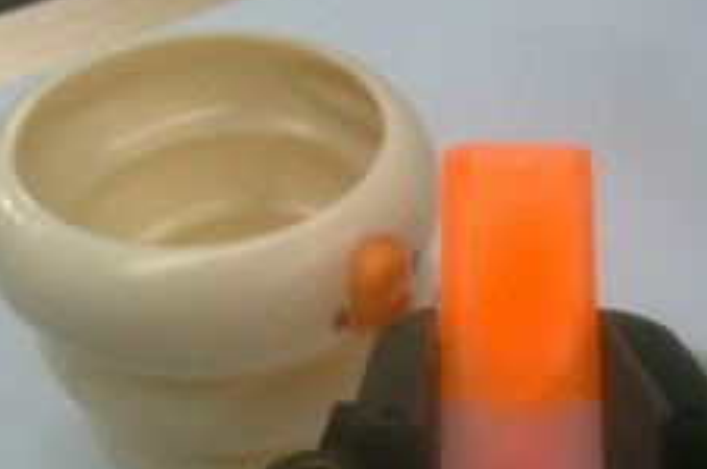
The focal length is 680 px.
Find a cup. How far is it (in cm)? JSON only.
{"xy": [208, 182], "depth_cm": 19.6}
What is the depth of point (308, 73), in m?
0.179
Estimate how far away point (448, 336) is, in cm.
8.7
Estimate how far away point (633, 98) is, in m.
0.353
